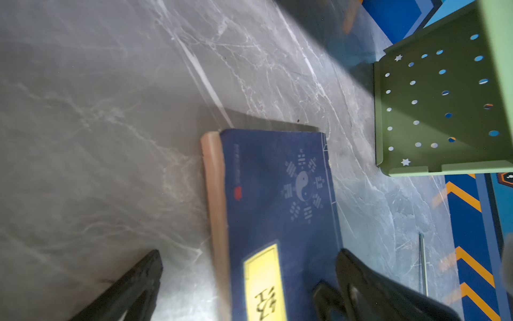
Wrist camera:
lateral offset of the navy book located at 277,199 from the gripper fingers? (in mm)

21 right

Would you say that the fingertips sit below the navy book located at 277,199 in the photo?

yes

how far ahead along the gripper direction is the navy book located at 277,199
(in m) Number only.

0.042

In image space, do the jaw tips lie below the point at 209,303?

no

